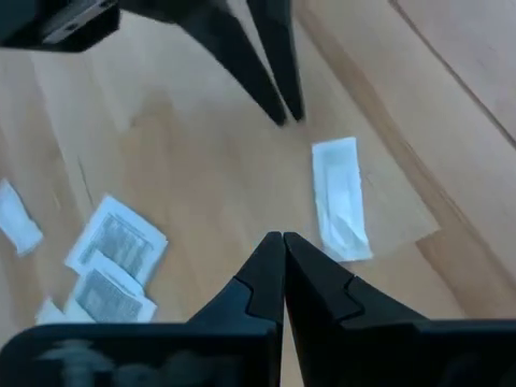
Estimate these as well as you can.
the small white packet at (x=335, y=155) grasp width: 0.8 inches.
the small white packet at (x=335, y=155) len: 2.3 inches.
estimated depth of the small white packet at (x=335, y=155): 7.0 inches.
